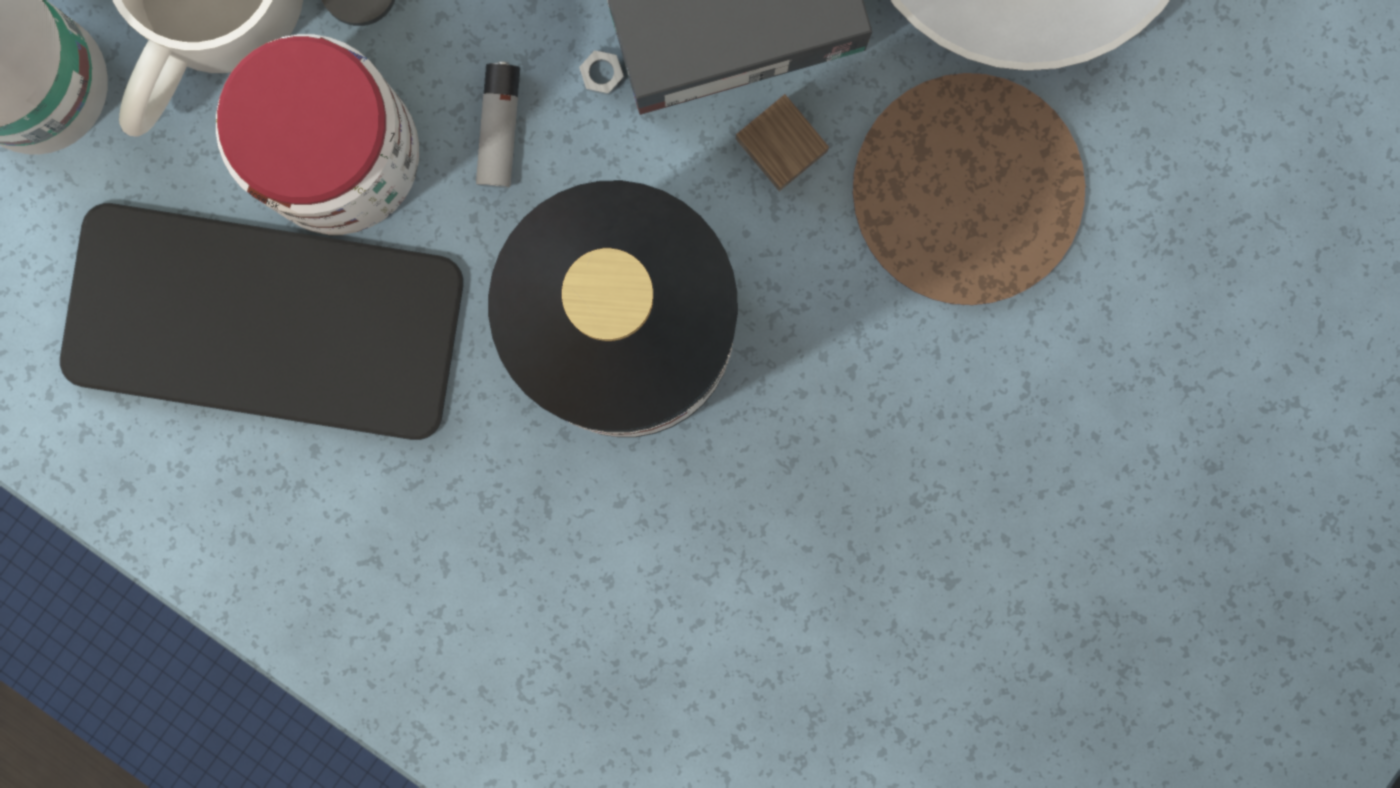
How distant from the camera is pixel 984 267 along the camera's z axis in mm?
1558

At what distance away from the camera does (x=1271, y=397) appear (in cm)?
156.0

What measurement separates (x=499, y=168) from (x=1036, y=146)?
8.71 inches

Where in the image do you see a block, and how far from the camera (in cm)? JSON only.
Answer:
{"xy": [782, 142], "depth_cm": 154.0}

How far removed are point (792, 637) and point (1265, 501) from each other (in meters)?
0.203

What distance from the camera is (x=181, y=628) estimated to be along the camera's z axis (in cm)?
231.9

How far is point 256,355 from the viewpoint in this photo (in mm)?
1553

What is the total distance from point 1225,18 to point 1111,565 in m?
0.231

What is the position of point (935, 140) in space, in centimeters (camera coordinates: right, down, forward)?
(9.7, -10.4, 155.9)

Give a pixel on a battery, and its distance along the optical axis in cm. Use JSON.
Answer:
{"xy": [498, 125], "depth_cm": 154.9}

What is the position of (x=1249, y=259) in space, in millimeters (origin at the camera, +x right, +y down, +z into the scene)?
(227, -56, 1562)

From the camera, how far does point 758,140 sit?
60.65 inches

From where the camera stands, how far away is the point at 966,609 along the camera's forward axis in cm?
155.8

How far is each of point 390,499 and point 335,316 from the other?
7.9cm

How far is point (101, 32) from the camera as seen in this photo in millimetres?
1564

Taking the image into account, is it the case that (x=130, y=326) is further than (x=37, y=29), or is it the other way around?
(x=130, y=326)

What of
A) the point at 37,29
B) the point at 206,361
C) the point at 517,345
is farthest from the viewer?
the point at 206,361

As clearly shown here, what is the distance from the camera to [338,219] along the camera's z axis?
4.858ft
